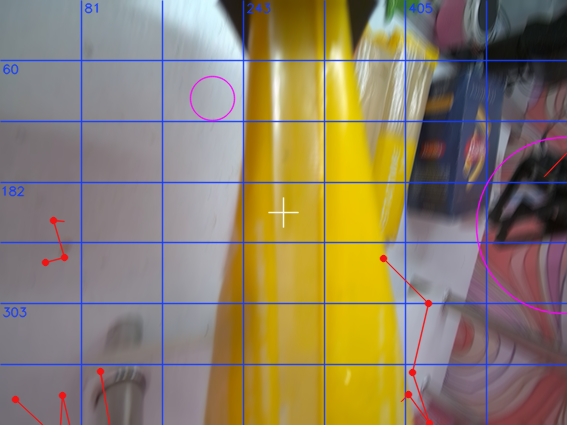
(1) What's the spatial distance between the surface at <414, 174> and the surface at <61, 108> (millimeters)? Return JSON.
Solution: {"value_mm": 418}
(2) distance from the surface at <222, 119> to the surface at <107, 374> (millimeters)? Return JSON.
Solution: {"value_mm": 202}
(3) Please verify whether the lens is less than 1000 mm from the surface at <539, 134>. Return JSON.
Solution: {"value": true}
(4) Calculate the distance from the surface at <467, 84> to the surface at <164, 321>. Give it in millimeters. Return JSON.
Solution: {"value_mm": 448}
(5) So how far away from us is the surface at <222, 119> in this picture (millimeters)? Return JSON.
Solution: {"value_mm": 233}
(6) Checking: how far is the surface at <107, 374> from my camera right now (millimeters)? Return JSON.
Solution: {"value_mm": 166}
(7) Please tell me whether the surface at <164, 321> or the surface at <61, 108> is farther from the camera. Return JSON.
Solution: {"value": "surface at <164, 321>"}
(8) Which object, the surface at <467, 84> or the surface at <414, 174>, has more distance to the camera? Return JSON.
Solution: {"value": "surface at <414, 174>"}
